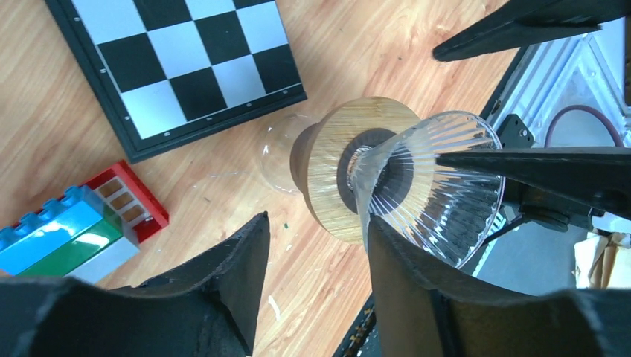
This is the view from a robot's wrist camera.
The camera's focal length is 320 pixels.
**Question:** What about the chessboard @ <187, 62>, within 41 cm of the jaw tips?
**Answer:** Yes

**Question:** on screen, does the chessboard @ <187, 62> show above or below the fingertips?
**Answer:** Above

